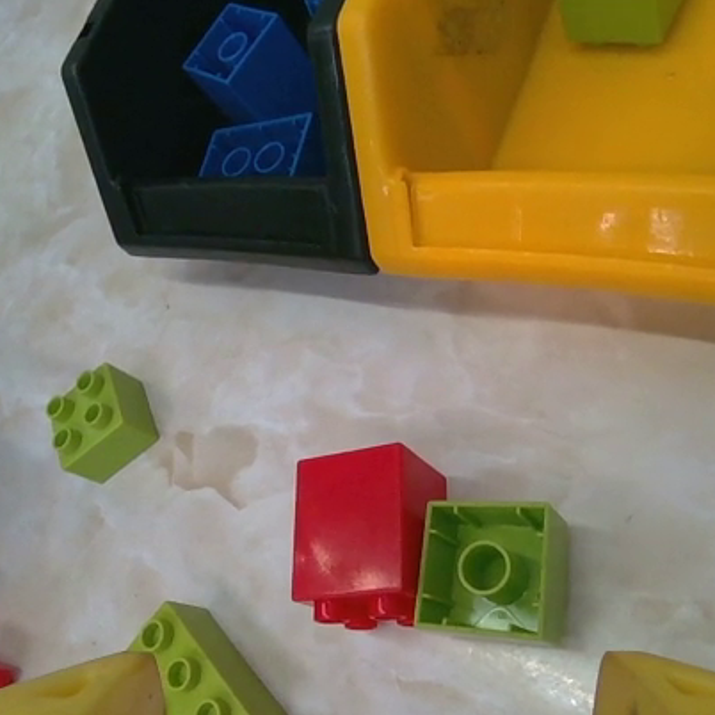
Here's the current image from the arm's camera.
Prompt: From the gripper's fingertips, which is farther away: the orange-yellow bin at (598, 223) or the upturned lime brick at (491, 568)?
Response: orange-yellow bin

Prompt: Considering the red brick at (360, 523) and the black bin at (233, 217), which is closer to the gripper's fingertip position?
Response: red brick

